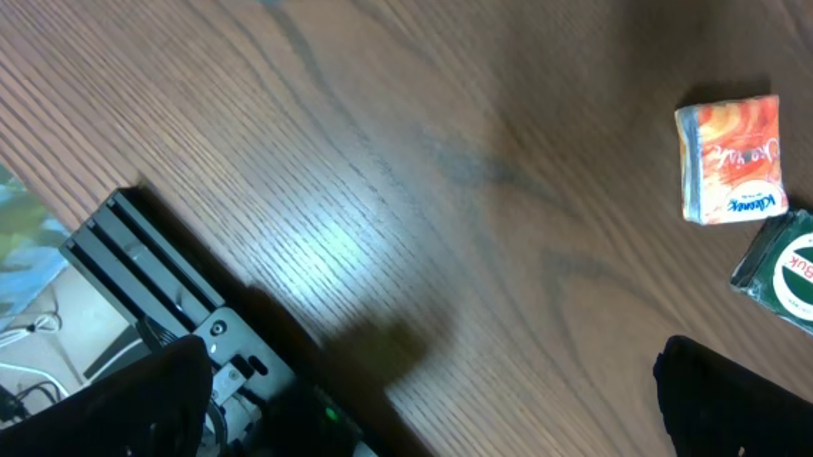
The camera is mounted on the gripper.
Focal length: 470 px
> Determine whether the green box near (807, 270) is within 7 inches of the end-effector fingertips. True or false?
false
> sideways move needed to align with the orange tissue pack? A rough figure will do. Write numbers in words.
right by seven inches
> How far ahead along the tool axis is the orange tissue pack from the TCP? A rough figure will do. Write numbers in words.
eight inches
